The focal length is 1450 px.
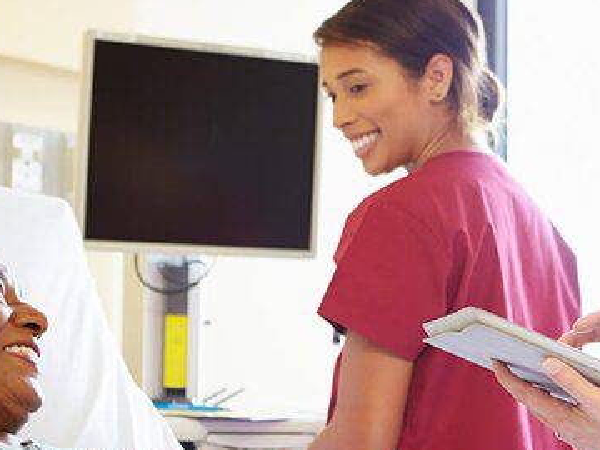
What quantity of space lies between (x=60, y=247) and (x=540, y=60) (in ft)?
8.22

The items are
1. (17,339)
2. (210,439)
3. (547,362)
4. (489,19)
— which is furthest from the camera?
(489,19)

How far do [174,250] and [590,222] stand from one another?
1695 mm

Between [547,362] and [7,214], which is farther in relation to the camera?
[7,214]

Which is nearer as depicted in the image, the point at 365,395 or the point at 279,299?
the point at 365,395

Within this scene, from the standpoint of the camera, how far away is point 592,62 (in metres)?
4.31

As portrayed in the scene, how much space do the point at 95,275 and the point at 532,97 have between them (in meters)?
1.74

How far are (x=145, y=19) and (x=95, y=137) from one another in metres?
0.61

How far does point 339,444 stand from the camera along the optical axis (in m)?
1.92

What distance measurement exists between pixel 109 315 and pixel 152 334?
31 centimetres

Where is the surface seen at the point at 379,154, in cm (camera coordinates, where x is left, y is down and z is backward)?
(-12, -10, -212)

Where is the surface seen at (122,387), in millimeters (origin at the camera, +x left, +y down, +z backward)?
(270, 249, -2253)

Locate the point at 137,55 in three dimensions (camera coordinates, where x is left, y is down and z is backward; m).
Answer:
(0.33, -0.34, -2.98)

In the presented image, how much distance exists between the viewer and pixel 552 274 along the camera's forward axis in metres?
2.09

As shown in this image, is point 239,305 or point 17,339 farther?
point 239,305

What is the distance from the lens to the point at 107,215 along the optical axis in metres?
2.96

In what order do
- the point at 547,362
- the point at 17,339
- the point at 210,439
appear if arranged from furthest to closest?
1. the point at 210,439
2. the point at 17,339
3. the point at 547,362

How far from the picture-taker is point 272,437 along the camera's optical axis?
274cm

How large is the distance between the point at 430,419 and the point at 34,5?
1611 millimetres

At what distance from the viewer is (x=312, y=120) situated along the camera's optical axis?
3100 millimetres

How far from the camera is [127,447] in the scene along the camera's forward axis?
220cm

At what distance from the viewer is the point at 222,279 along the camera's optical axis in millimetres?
3701

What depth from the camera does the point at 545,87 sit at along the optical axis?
4.45 m
